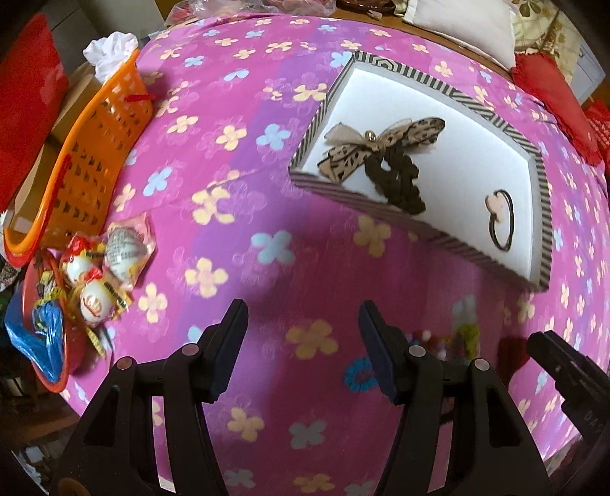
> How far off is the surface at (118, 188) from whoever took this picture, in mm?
approximately 244 mm
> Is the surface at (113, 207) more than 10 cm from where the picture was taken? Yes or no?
yes
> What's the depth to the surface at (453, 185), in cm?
approximately 22.1 cm
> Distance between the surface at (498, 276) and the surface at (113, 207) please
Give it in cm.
approximately 48.7 cm
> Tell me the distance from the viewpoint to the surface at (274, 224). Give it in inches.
approximately 8.8 in
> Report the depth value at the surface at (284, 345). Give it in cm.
approximately 19.9 cm
